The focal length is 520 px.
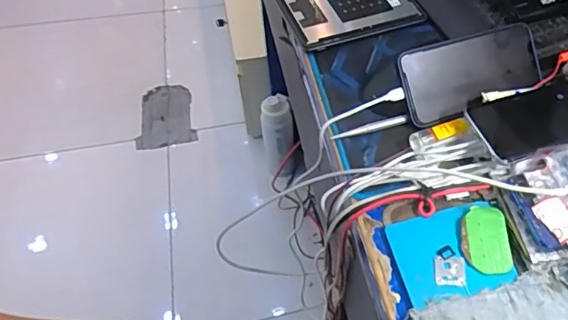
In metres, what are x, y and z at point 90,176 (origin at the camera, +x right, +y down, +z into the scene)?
(-0.575, 0.043, 1.707)

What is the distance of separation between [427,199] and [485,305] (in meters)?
0.103

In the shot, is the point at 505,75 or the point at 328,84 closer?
the point at 505,75

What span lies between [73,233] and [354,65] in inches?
55.72

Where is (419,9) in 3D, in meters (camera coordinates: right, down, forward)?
(0.176, -0.197, 0.646)

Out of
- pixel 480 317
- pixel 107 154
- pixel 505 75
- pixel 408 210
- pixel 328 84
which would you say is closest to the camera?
pixel 480 317

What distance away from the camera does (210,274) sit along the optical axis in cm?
179.2

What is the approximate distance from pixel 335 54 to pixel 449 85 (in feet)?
0.487

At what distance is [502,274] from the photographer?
1.357 feet

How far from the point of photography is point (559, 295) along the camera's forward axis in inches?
15.74

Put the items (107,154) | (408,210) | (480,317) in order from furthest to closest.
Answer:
(107,154) > (408,210) > (480,317)

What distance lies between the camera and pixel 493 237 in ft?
1.406

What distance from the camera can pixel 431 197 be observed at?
0.463 meters

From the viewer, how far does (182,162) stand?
1.681 m

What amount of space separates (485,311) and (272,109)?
0.993m

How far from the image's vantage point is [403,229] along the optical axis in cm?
45.3

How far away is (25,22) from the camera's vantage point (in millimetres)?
2059

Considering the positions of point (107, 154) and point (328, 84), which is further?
point (107, 154)

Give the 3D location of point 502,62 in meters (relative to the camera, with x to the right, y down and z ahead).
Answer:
(0.235, -0.105, 0.523)

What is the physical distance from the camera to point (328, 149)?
0.549 metres

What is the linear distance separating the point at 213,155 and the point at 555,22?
4.046 ft

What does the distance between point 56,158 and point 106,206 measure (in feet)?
0.678

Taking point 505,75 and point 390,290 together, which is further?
point 505,75
